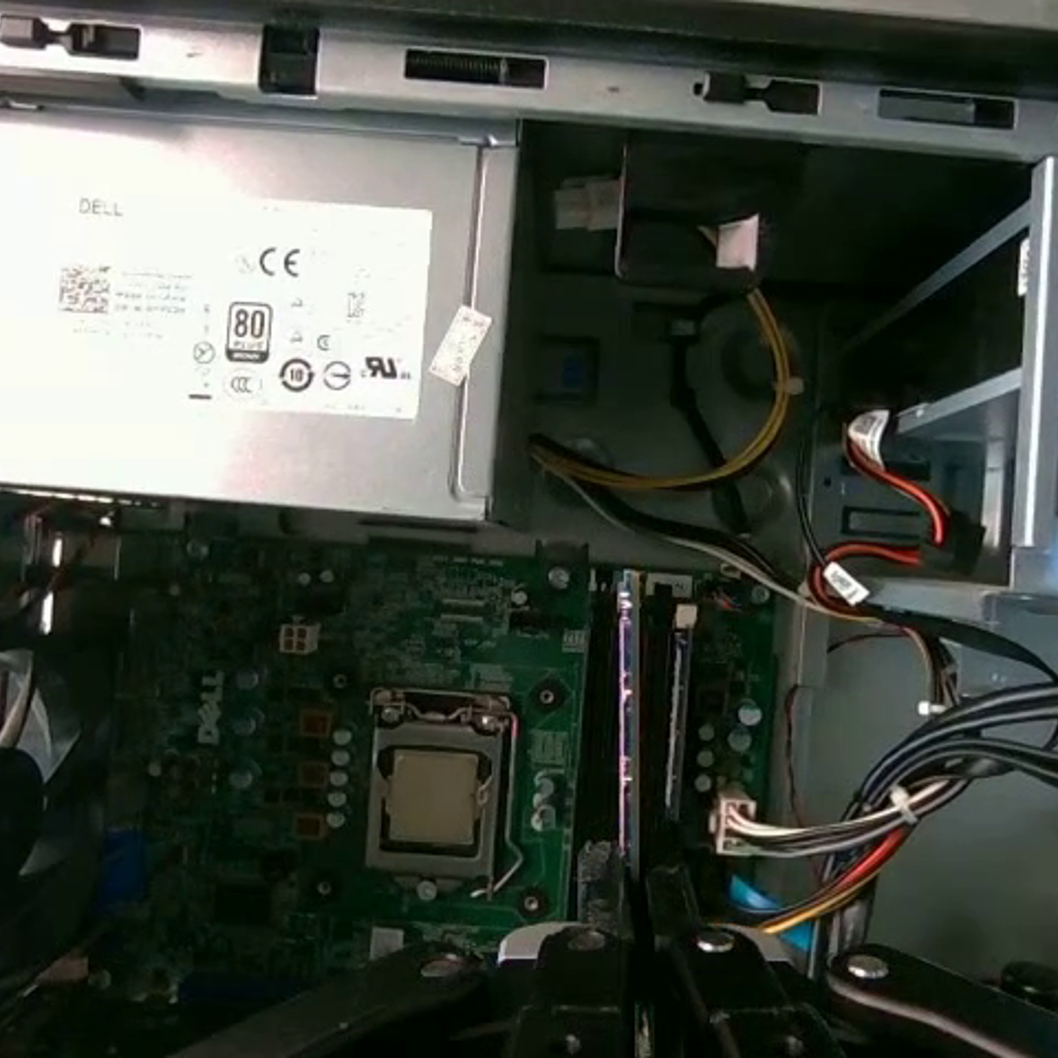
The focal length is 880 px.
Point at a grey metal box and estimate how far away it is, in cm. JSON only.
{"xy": [197, 307], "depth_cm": 17.5}
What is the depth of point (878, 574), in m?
0.254
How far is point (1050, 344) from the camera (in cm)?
16.9
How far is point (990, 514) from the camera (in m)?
0.322
